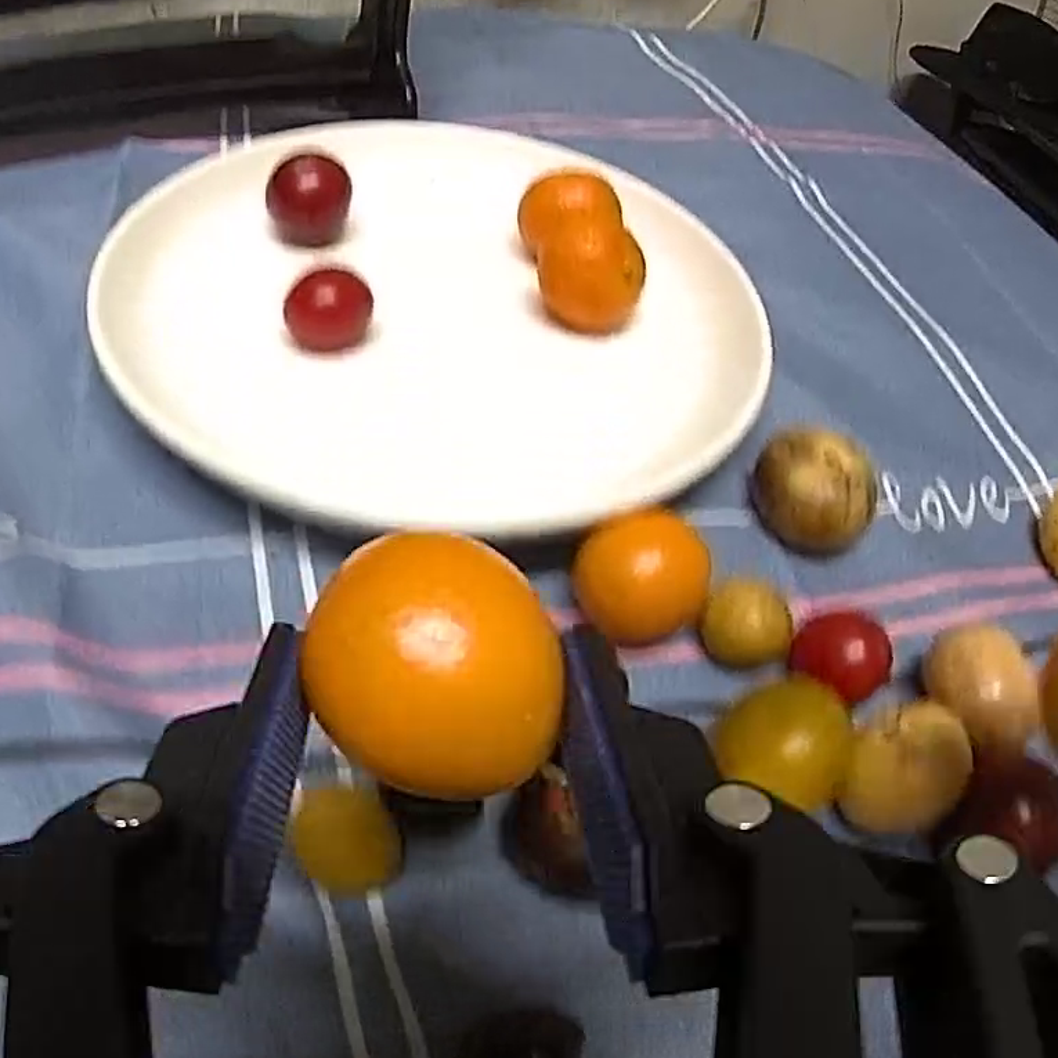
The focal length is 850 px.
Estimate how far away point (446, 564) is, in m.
0.11
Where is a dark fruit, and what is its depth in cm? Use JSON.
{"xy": [332, 309], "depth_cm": 29.8}
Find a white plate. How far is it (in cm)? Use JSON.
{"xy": [470, 415], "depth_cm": 29.8}
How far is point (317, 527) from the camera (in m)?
0.26
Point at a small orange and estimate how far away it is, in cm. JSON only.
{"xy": [639, 571], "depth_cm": 22.3}
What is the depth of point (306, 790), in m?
0.20
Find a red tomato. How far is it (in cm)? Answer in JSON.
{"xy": [840, 646], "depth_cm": 21.7}
